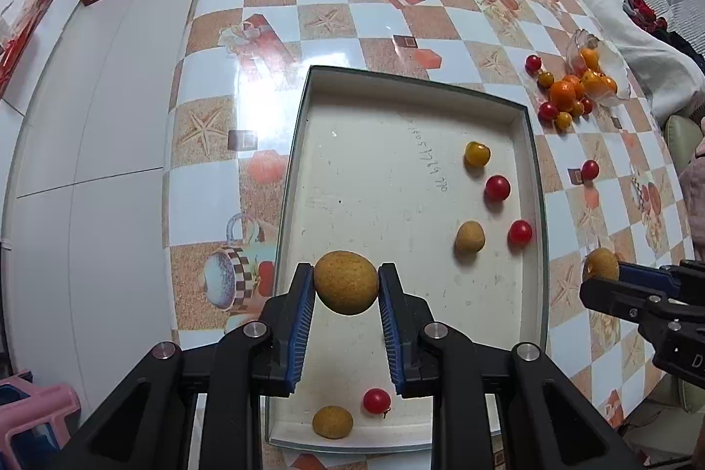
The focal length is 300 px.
Question: How much is the distance from the tan fruit at 599,263 to the tray at 381,185 (centimetres)? No need to be exact.
Answer: 17 centimetres.

Question: Find the depth of the round tan-brown fruit at 345,279. Report lengths in centimetres. No need to be exact.
Answer: 11 centimetres.

Question: From where the camera stands, is the tray at 381,185 or the tan fruit at 599,263 closer?
Answer: The tan fruit.

